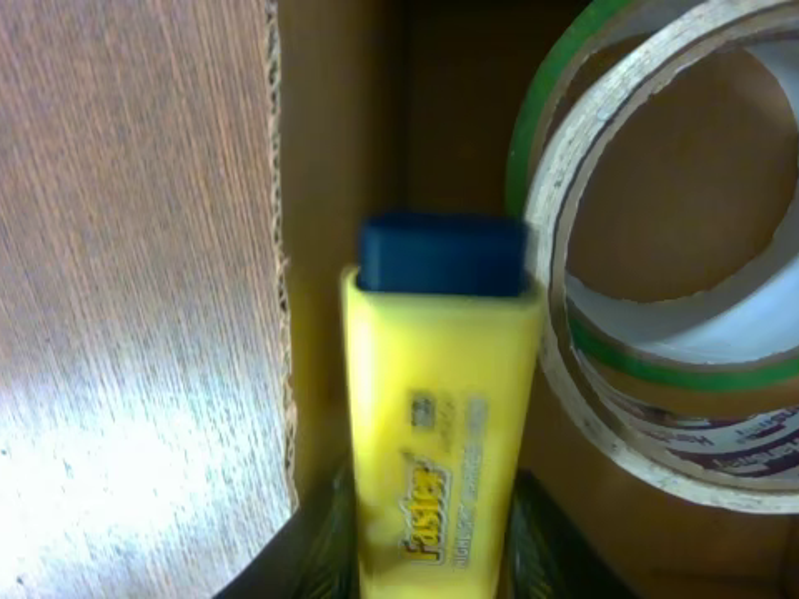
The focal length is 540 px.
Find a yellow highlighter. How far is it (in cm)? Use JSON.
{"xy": [440, 293], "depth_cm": 6.7}
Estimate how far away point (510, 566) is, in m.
0.085
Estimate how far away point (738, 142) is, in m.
0.155
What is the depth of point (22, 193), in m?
0.179
